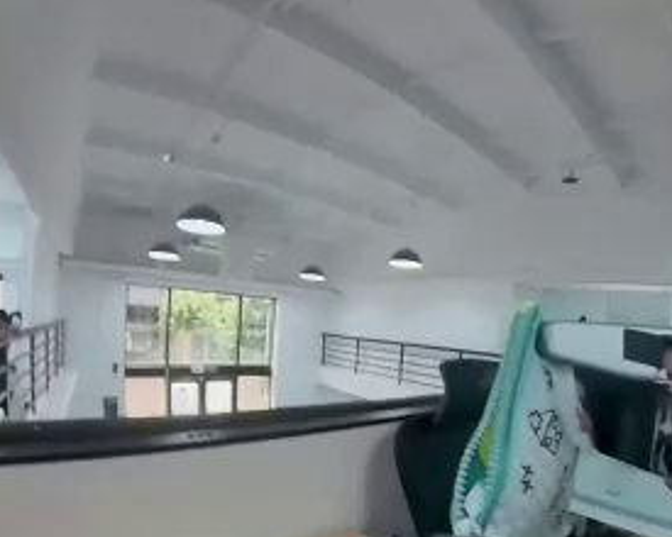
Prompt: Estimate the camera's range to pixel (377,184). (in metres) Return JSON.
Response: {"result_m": 6.108}

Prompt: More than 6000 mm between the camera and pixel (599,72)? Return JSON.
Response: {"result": false}

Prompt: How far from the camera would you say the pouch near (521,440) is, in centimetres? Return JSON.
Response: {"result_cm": 17.6}

